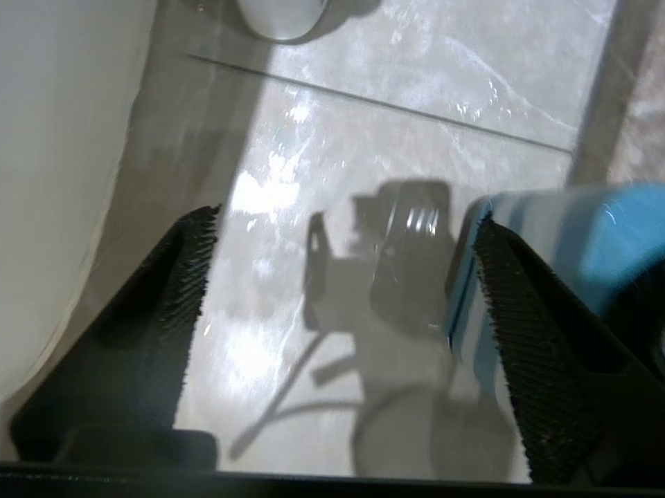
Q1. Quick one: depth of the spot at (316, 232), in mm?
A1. Approximately 300 millimeters.

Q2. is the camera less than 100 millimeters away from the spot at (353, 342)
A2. no

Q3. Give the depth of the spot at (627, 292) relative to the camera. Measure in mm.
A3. It's about 137 millimeters away.

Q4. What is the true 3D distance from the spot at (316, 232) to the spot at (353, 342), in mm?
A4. 81 millimeters or so.

